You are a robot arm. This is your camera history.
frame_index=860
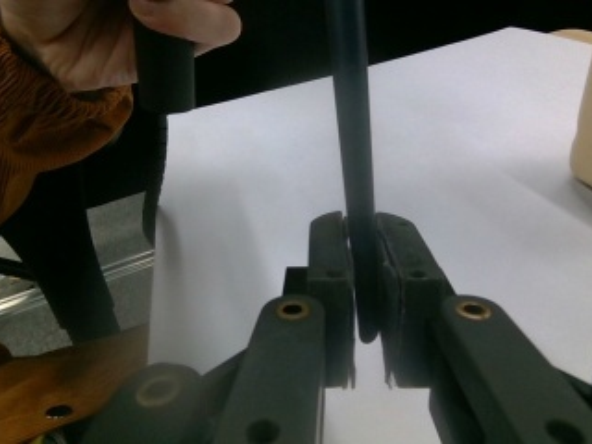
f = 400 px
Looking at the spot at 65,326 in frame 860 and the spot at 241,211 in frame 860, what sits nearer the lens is the spot at 241,211 in frame 860.
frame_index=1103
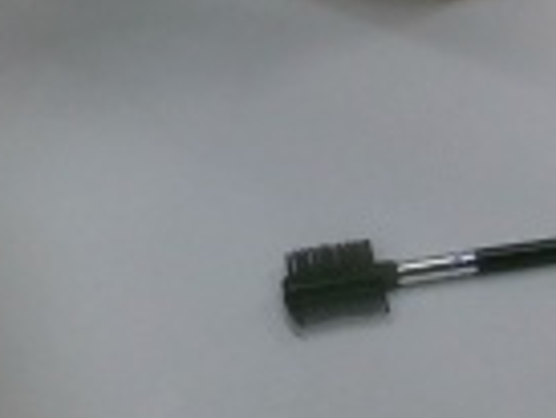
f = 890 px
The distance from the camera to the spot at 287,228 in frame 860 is 11.3 in.
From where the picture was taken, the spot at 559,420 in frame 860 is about 1.7 in away.
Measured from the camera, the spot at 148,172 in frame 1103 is 10.7 in away.
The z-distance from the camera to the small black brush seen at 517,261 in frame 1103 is 9.0 in.
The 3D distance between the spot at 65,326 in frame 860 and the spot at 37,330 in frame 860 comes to 38.1 in.
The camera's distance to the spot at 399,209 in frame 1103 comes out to 9.8 in.
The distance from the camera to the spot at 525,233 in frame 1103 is 9.4 in.
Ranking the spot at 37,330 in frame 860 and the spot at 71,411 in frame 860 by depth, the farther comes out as the spot at 37,330 in frame 860.
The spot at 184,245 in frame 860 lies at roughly 11.7 in from the camera.
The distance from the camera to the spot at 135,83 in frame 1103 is 12.3 in.
